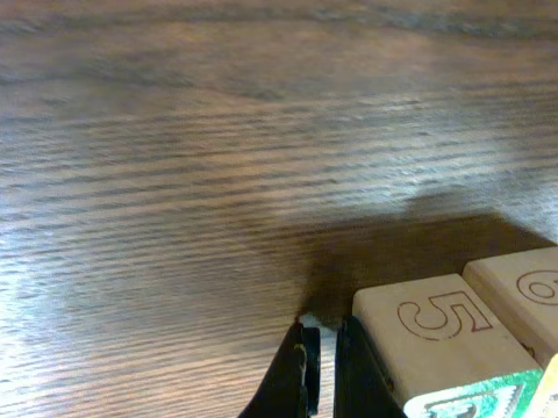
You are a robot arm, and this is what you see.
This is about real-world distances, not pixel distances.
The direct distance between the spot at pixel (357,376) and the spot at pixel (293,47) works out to 0.061 metres.
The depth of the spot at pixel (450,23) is 0.067 metres.
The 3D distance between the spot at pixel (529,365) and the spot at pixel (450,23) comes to 0.071 metres.
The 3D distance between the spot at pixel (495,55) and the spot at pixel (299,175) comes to 0.046 metres.
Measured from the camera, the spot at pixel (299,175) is 0.077 metres away.
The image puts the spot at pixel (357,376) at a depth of 0.069 metres.
